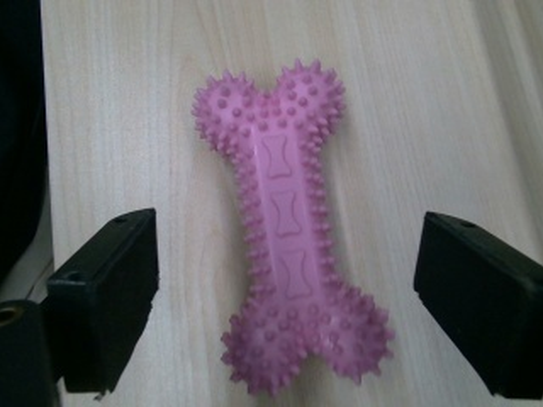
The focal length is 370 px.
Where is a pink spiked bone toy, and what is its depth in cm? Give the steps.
Position in the image: (307, 314)
Edge pixels: (272, 92), (308, 351)
Apparent size = √((308 − 272)² + (351 − 92)²) = 261 px
Real size ≈ 9.2 cm
Distance = focal length × real size / apparent size = 370 × 9.2 / 261 = 13.0 cm
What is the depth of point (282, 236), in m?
0.13
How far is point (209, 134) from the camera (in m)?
0.14
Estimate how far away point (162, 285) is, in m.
0.15
